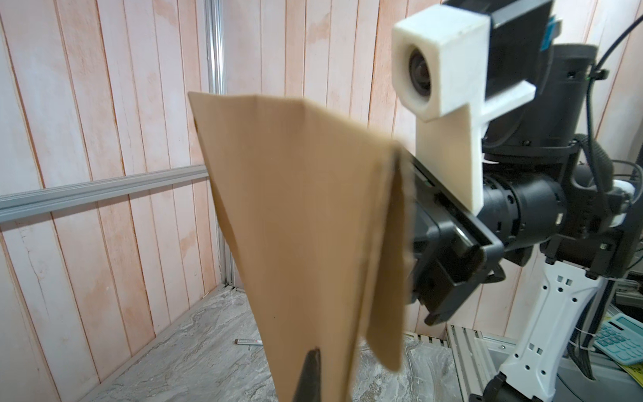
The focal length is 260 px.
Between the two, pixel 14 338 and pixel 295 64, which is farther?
pixel 295 64

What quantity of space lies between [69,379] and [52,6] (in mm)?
623

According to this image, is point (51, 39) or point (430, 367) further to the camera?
point (430, 367)

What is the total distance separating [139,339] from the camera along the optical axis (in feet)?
2.033

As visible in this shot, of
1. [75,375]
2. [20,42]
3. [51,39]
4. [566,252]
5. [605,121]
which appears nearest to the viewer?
[566,252]

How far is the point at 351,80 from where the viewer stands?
2.279 feet

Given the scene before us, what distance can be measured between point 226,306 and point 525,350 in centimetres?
70.5

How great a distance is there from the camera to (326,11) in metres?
0.676

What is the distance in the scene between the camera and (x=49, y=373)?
1.504 ft

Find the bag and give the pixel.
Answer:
(298, 214)

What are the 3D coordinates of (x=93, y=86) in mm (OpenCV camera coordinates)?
(-432, -202, 501)

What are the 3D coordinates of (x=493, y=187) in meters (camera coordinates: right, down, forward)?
(0.105, -0.007, 0.159)

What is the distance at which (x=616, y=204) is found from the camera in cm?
19.3

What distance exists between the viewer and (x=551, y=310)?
1.257ft

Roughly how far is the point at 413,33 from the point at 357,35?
66.4 centimetres

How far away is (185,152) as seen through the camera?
0.709 metres

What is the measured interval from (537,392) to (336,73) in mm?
727

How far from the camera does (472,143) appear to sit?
0.110 meters
